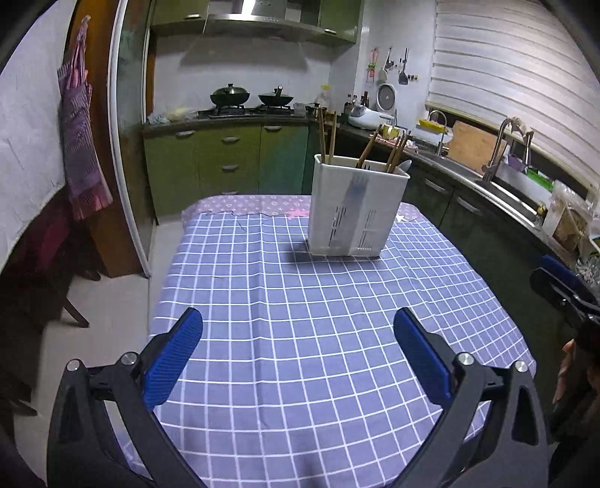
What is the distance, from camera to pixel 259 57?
157.3 cm

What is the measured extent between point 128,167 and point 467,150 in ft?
6.50

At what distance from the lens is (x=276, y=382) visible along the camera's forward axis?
0.21 metres

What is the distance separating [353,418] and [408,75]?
1997 millimetres

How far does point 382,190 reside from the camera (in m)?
0.32

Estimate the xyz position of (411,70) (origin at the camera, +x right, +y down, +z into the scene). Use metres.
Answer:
(0.867, -1.341, 1.216)

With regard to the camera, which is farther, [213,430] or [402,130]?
[402,130]

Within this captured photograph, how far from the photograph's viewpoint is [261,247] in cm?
39.4

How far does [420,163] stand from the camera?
895 mm

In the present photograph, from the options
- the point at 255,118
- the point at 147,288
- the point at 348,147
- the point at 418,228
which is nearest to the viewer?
the point at 418,228

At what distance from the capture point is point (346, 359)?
242 millimetres

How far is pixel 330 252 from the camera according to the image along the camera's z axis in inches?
15.33

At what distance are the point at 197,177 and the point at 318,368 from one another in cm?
167.8

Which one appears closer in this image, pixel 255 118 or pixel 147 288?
pixel 147 288

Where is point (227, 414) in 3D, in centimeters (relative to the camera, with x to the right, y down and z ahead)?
(-6.9, 16.6, 17.5)

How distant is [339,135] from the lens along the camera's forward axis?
137.4 centimetres

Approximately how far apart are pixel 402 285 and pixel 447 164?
96.9 centimetres
